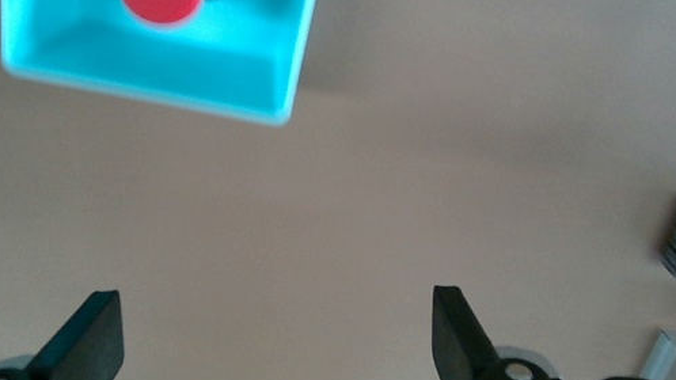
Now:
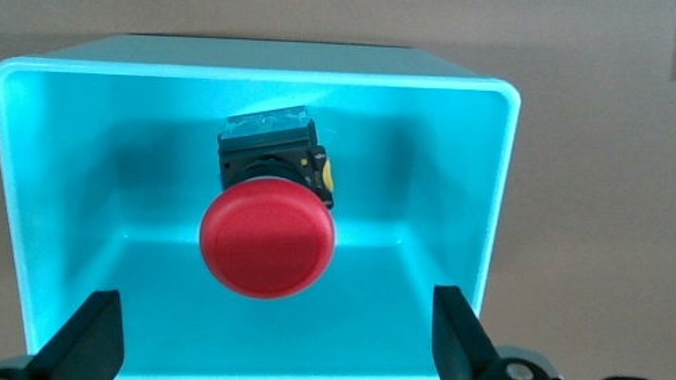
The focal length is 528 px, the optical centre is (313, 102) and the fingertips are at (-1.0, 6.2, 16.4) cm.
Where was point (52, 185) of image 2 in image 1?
out of view
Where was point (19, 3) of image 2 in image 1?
out of view
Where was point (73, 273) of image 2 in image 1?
[39, 14]
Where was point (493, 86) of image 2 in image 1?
out of view
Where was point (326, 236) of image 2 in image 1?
out of view
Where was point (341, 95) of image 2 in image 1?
out of view
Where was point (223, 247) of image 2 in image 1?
out of view
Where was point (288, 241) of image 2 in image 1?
out of view
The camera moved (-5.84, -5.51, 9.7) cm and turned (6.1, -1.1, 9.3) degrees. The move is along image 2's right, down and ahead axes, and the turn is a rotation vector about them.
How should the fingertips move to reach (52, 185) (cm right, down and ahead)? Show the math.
Match in image 1: out of view, so can't triangulate
Depth ≈ 16.5 cm
Right of the camera = (x − centre x) × depth / focal length = (52 − 313) × 16.5 / 528 = -8.2 cm
Down from the camera = (y − centre y) × depth / focal length = (185 − 102) × 16.5 / 528 = 2.6 cm
Offset = (right, down, depth) − fingertips = (-8.2, 2.6, 16.5) − (-1.0, 6.2, 16.4) = (-7.2, -3.6, 0.1) cm
Between the fingers? no
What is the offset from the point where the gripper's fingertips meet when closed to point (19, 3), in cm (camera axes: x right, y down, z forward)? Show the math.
Match in image 1: out of view, so can't triangulate
Depth ≈ 19.8 cm
Right of the camera = (x − centre x) × depth / focal length = (19 − 313) × 19.8 / 528 = -11.0 cm
Down from the camera = (y − centre y) × depth / focal length = (3 − 102) × 19.8 / 528 = -3.7 cm
Offset = (right, down, depth) − fingertips = (-11.0, -3.7, 19.8) − (-1.0, 6.2, 16.4) = (-10.0, -9.9, 3.4) cm
Between the fingers? no
